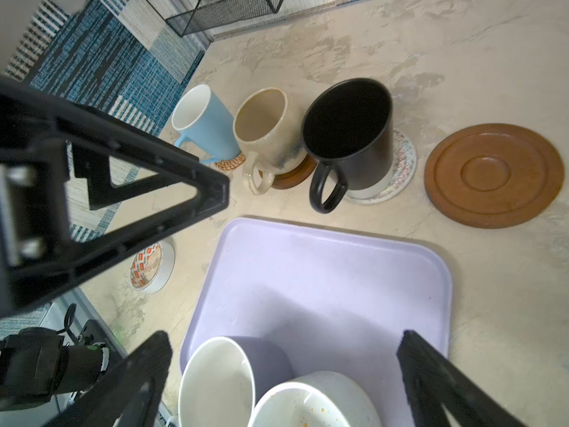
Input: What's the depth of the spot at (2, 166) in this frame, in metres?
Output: It's about 0.067 metres away.
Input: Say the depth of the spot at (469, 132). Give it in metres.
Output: Looks like 0.267 metres.
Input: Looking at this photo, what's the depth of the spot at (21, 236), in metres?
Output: It's about 0.073 metres away.
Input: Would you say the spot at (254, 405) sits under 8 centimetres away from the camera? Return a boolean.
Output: False
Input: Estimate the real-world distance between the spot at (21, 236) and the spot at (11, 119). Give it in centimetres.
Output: Just about 3.2 centimetres.
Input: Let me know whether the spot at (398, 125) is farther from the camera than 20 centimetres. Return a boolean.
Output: True
